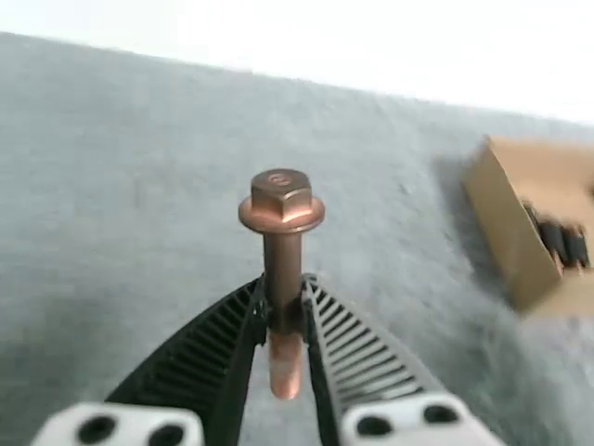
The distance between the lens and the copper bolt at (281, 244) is 4.0 inches.
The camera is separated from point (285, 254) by 4.1 inches.
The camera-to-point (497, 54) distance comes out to 17.5 inches.
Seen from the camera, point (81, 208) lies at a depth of 12.1 inches.
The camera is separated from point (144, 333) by 9.8 inches.
